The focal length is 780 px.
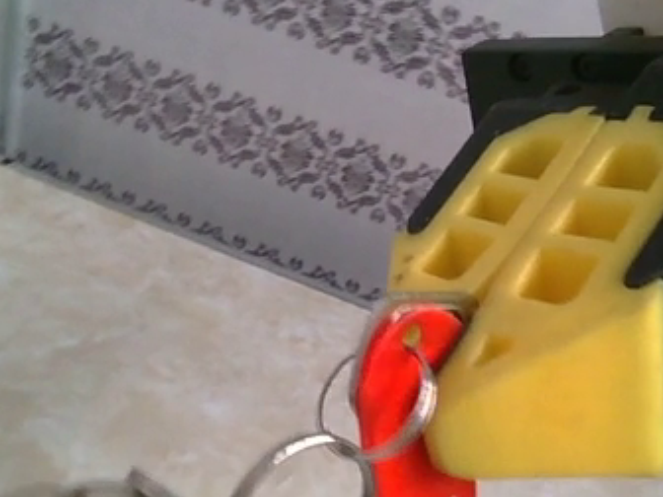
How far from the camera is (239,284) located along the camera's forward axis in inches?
24.99

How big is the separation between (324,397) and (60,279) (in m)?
0.216

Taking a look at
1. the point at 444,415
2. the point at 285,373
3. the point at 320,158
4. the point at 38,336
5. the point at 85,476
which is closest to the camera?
the point at 444,415

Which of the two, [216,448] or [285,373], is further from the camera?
[285,373]

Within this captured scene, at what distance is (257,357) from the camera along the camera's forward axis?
559 mm

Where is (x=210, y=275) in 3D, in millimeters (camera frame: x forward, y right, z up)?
(634, -98, -22)

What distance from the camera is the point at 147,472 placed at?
43.9 centimetres

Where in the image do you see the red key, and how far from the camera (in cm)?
(411,450), 11.4 cm

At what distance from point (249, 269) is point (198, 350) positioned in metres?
0.128

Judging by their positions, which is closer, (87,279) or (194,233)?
(87,279)

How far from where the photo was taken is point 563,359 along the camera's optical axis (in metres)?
0.107

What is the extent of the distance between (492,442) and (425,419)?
1.1 cm

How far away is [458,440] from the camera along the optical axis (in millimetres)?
113

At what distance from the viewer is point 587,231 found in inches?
4.82

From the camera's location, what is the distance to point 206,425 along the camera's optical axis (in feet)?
1.590

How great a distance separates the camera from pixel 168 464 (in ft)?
1.470

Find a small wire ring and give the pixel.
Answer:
[431, 391]

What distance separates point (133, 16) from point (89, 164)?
0.155 m

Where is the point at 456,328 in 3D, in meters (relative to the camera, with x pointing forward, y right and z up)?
(0.116, 0.019, -0.012)
